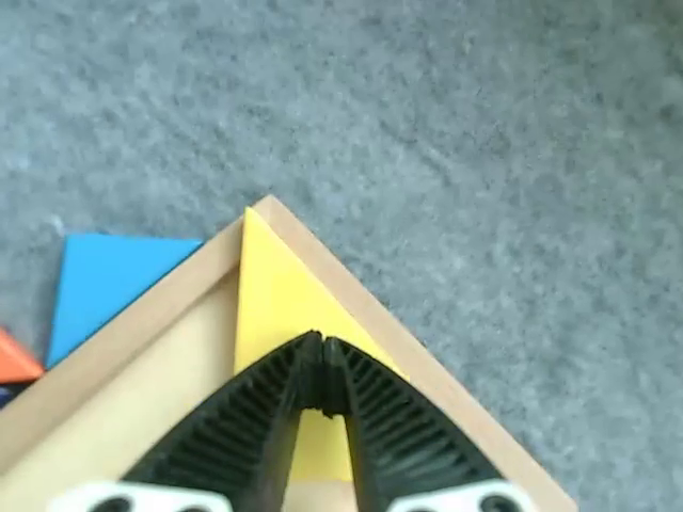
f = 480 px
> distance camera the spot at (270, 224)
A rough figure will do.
0.14 metres
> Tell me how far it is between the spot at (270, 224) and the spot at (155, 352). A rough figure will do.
0.05 metres
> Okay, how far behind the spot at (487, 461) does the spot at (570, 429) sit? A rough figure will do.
0.06 metres
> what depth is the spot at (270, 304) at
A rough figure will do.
0.13 metres
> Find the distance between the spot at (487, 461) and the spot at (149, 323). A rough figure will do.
0.09 metres
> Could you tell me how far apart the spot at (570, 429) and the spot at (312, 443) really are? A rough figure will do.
0.08 metres
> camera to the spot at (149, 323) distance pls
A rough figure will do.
0.12 metres
